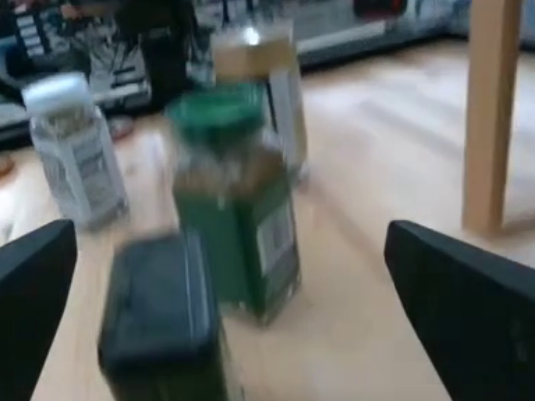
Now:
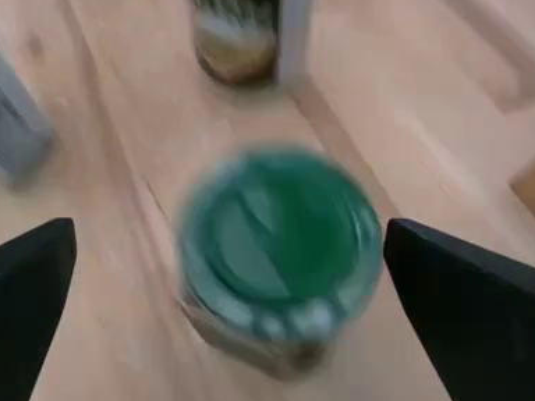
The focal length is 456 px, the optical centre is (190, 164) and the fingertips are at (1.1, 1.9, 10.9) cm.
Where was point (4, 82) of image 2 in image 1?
[106, 150]
